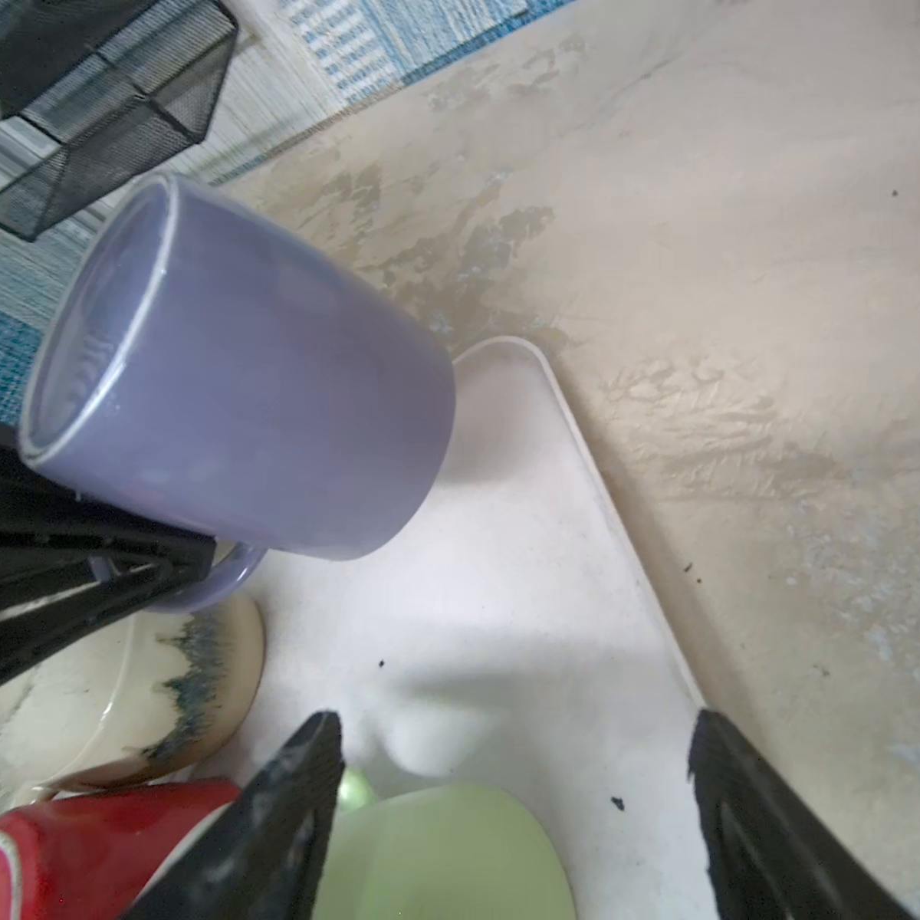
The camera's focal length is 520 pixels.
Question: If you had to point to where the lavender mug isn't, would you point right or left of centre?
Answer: right

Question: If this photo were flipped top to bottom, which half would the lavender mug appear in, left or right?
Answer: left

